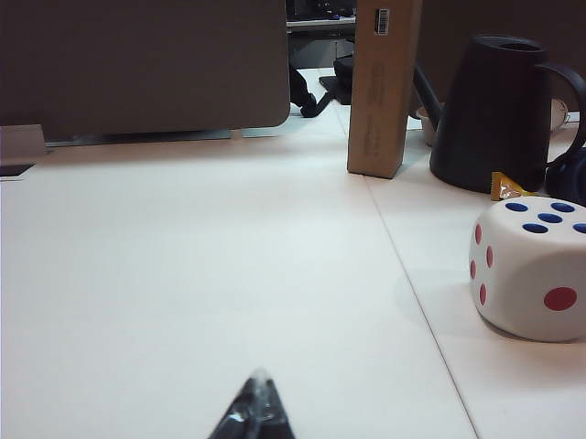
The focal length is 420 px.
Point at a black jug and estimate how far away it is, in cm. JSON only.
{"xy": [490, 110], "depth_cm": 51.0}
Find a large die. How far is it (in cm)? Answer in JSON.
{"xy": [536, 265], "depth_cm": 27.9}
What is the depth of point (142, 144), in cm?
76.8
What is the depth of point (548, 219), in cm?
30.2
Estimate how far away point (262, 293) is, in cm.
37.0
